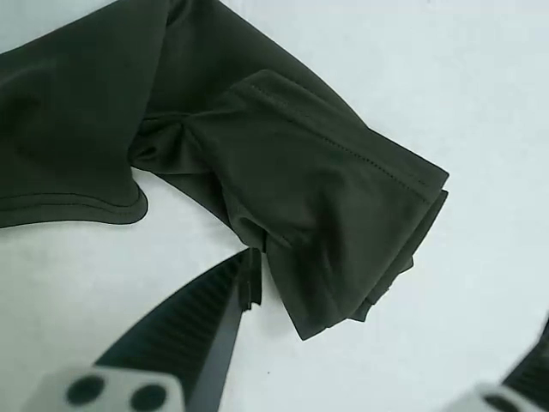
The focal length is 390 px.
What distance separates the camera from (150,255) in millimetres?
228

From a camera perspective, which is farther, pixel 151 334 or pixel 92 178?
pixel 92 178

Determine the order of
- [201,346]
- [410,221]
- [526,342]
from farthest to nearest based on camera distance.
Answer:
1. [526,342]
2. [410,221]
3. [201,346]

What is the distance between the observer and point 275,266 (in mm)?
212

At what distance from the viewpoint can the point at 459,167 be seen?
22.6 cm

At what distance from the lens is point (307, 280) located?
0.200 meters

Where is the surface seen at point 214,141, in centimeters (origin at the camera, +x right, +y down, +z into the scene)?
(-2.8, -2.9, 19.5)

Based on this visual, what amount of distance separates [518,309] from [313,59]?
200 mm

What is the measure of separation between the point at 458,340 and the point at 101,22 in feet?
0.908

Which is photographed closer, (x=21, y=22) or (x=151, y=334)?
(x=151, y=334)

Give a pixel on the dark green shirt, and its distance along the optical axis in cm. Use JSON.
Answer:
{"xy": [326, 197], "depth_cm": 19.1}

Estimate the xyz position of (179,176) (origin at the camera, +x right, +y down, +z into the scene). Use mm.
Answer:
(-50, -13, 216)

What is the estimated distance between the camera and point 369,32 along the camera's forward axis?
0.686 ft

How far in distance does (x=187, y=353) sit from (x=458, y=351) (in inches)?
8.80

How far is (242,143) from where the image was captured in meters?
0.196

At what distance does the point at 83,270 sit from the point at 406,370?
209mm

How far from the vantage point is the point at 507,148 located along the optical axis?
225mm

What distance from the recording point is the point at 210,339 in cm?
9.2
